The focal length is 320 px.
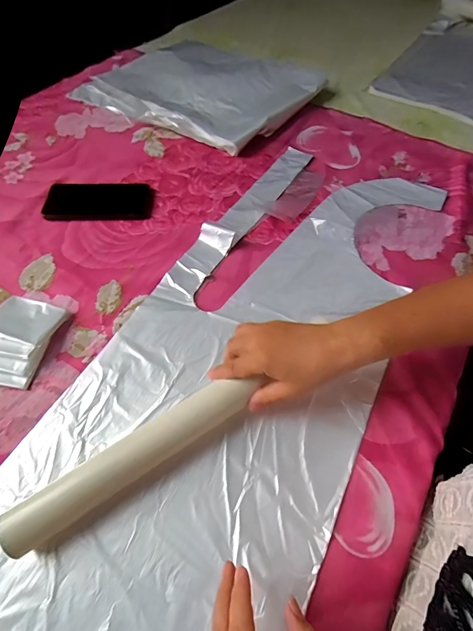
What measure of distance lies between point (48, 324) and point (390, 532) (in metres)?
0.425

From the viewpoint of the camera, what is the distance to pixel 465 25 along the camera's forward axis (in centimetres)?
89.9

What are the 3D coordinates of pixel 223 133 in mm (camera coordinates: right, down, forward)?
(-24, -337, 587)

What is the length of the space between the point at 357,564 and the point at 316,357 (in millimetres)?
185

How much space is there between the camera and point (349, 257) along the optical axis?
46.1cm

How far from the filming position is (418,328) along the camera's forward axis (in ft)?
0.927

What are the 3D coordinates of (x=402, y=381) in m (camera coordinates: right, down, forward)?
(0.190, 0.076, 0.363)

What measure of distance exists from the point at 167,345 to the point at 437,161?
1.893 feet

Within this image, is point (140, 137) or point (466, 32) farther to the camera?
point (466, 32)

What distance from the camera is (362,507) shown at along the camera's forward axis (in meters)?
0.303

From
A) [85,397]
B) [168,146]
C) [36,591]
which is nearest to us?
[36,591]

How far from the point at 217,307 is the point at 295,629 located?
12.05 inches

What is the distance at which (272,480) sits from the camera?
0.312 metres

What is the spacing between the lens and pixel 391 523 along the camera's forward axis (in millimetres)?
296

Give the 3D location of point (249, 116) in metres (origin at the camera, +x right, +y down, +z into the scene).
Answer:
(0.025, -0.379, 0.605)

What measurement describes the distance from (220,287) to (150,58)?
2.100ft

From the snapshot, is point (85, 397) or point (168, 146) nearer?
point (85, 397)

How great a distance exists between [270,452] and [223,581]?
0.121 metres

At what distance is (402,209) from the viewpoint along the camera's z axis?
1.693 ft

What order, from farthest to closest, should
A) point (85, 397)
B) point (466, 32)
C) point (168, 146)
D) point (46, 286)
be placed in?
point (466, 32)
point (168, 146)
point (46, 286)
point (85, 397)

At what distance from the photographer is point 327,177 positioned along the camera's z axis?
55.6cm

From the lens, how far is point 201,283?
434 millimetres
